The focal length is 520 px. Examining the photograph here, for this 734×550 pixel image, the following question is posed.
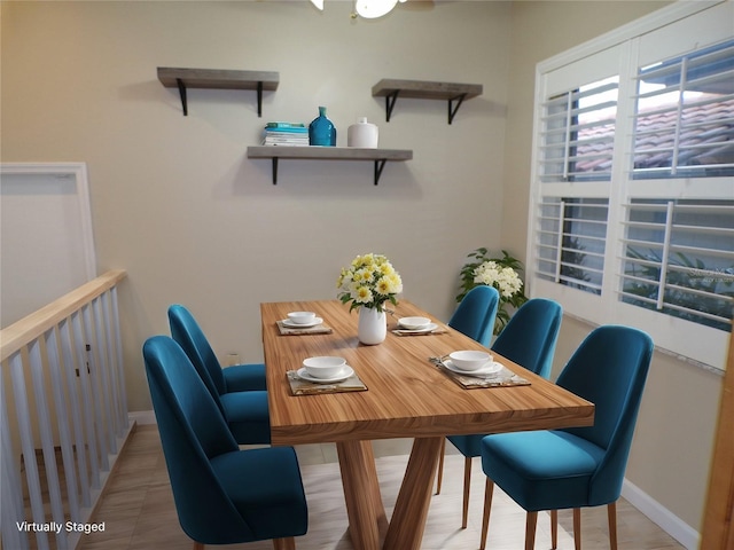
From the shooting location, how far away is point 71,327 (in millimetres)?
2479

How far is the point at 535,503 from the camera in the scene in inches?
69.9

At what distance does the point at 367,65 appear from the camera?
359 centimetres

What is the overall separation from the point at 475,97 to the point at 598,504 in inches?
113

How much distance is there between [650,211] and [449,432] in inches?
67.9

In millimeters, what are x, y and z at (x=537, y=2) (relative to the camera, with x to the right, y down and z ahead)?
(1107, -1770, 3375)

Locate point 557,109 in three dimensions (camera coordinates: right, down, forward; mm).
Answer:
(1221, -1060, 3320)

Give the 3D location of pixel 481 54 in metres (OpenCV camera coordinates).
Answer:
(0.82, -1.59, 3.74)

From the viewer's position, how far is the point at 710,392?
2.18 m

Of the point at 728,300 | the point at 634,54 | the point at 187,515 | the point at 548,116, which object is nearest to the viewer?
the point at 187,515

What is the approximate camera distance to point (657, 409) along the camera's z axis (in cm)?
247

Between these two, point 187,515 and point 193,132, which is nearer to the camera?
point 187,515

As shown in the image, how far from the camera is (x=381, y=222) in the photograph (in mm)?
3773

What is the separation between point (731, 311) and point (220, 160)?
116 inches

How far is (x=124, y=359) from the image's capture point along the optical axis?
355cm

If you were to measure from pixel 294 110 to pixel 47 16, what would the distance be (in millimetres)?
1562

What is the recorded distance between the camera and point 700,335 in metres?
2.20

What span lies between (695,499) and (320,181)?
9.05ft

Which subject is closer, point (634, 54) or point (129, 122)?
point (634, 54)

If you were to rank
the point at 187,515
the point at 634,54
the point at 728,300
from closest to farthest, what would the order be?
the point at 187,515, the point at 728,300, the point at 634,54

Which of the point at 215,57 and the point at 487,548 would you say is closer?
the point at 487,548

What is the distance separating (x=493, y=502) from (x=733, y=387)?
2.15m

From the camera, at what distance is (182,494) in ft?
5.00
